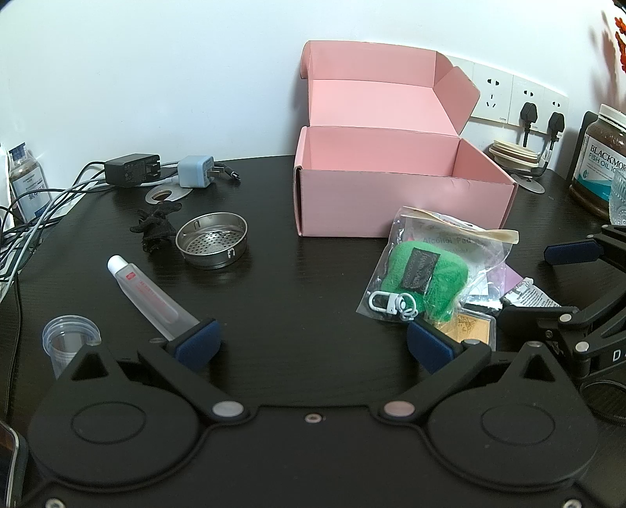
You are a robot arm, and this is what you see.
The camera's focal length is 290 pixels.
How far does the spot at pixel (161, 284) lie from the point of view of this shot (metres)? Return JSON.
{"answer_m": 0.186}
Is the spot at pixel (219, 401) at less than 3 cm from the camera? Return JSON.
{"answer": false}
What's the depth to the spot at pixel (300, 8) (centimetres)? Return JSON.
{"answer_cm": 27.5}
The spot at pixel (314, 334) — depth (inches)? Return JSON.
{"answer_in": 6.2}
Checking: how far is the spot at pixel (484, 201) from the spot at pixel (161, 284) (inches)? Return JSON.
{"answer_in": 9.9}
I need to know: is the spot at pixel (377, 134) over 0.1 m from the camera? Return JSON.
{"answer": true}
